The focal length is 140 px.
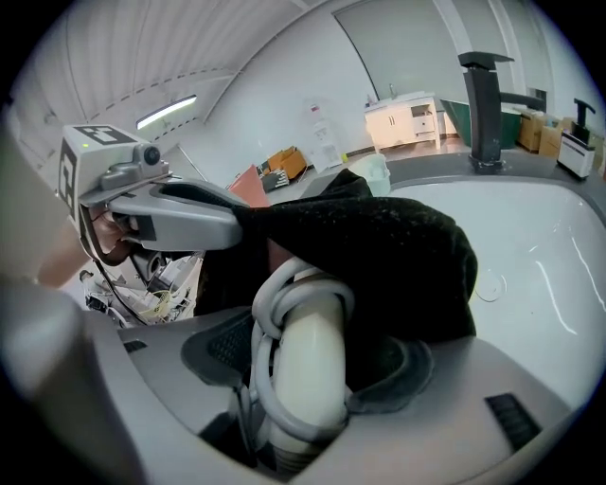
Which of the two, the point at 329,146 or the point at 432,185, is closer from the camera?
the point at 432,185

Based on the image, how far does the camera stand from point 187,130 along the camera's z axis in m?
2.742

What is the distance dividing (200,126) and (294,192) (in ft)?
12.055

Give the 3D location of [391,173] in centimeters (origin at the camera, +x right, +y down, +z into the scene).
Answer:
(17.3, -12.6, 24.7)

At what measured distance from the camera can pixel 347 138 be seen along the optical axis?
230.9 cm

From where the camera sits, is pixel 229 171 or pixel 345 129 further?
pixel 229 171

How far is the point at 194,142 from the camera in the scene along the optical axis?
2993 mm

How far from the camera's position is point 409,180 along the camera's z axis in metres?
0.211

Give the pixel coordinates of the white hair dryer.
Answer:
(306,365)

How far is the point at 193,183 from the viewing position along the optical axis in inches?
4.39

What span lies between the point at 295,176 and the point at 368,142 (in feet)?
5.347

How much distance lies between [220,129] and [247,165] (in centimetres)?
130.7

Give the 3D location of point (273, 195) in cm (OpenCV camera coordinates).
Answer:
(-67.6, -90.0, 302.3)

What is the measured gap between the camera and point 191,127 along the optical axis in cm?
280.7

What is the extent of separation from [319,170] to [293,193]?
67.9cm

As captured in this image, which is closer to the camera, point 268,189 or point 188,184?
point 188,184

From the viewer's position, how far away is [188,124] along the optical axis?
2726 mm

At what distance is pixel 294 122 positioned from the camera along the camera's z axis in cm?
244.2
